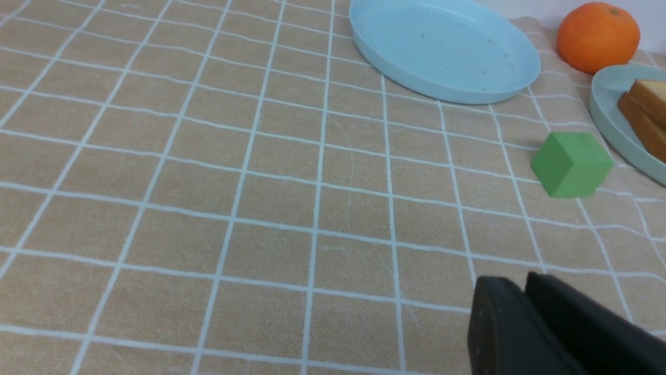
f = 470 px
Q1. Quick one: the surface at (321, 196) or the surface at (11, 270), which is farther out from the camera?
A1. The surface at (321, 196).

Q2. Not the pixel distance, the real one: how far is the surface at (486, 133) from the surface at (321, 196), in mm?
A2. Around 165 mm.

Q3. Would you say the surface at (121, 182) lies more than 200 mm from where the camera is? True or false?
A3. True.

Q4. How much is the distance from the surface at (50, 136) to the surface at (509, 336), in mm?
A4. Around 283 mm.

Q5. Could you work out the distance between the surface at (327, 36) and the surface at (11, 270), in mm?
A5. Around 314 mm.

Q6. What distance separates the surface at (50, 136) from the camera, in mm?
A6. Around 278 mm.

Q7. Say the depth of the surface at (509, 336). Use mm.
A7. Around 85 mm.

